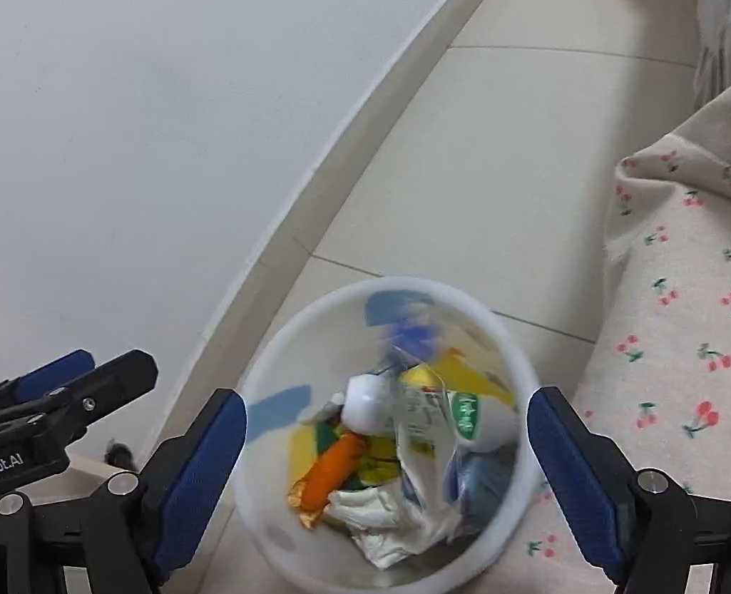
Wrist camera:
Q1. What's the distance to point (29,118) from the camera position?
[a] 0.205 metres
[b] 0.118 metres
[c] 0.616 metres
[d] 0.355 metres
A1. [d]

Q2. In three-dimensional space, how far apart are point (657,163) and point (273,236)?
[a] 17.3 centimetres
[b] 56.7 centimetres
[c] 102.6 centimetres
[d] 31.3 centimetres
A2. [b]

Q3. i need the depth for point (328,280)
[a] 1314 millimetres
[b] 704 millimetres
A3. [b]

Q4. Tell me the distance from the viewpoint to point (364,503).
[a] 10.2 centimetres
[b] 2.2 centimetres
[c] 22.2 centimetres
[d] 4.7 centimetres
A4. [c]

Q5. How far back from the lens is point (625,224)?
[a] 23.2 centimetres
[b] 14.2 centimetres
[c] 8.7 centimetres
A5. [a]

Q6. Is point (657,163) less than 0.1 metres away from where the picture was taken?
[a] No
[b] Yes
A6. [a]

